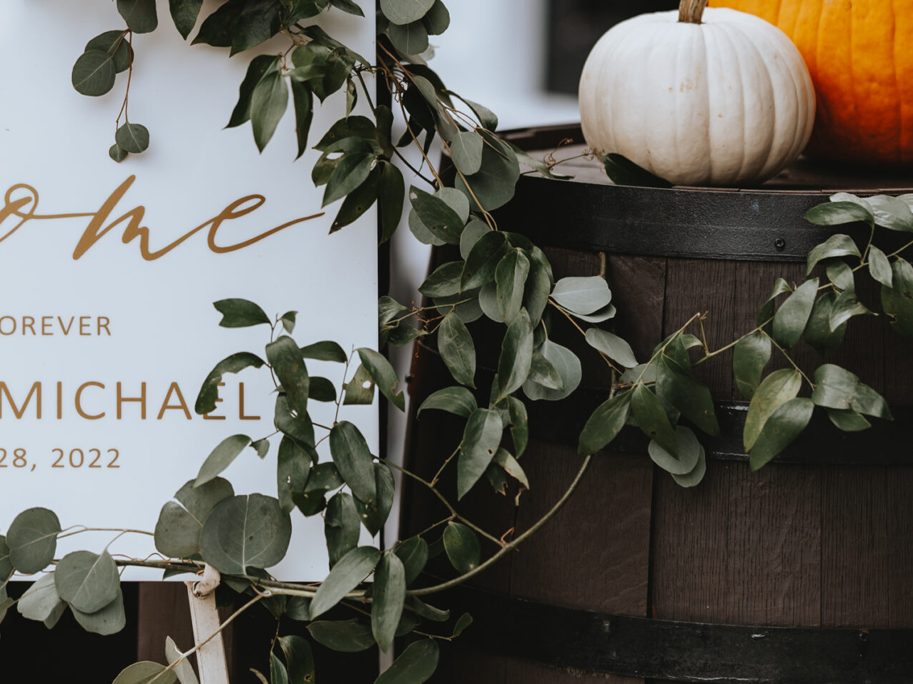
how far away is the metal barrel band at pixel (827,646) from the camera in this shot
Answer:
The distance between the lens and the metal barrel band at pixel (827,646) is 1.99 m.
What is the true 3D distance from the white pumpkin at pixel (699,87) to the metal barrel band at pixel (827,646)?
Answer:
Measured point to point, the white pumpkin at pixel (699,87) and the metal barrel band at pixel (827,646) are 0.46 m apart.
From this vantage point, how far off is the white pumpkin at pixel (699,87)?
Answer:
The distance between the lens and the white pumpkin at pixel (699,87) is 2.09 m.
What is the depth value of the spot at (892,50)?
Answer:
The spot at (892,50) sits 2.19 m from the camera.
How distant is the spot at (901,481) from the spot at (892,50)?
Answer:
Taking depth into account, the spot at (892,50) and the spot at (901,481) are 0.40 m apart.
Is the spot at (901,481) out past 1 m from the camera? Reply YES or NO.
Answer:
YES
